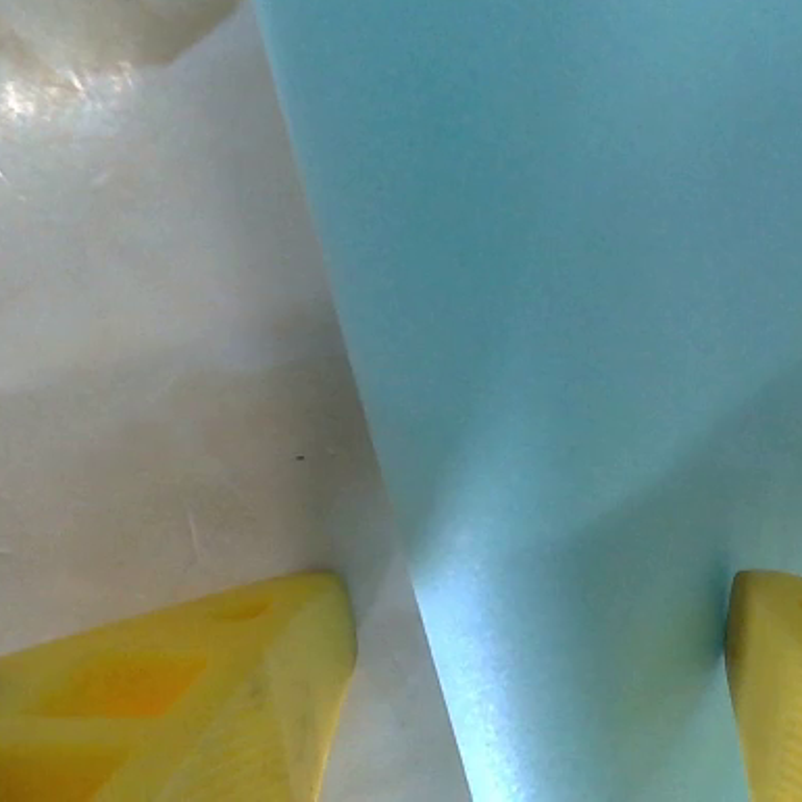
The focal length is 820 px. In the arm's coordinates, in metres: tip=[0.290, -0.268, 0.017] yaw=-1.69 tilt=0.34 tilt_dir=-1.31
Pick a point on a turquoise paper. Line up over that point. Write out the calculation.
Turquoise paper: at (686, 105)
Going straight down, the gripper lands at: (532, 608)
Error right in the image ≈ 0.016 m
Error up in the image ≈ 0.055 m
Image right, in the arm's axes = (cos(yaw), sin(yaw)) = (cos(-1.69), sin(-1.69)) = (-0.119, -0.993)
Image up, in the arm's axes = (-sin(yaw), cos(yaw)) = (0.993, -0.119)
Move = error right × image right + error up × image up = 0.016 × (-0.119, -0.993) + 0.055 × (0.993, -0.119) = (0.053, -0.022) m
Target = tip + move = (0.290, -0.268) + (0.053, -0.022) = (0.343, -0.290) m
Distance to move = √(0.053² + (-0.022)²) = 0.057 m
Lined up already (within 0.02 m)? 0.057 ≥ 0.02, so no
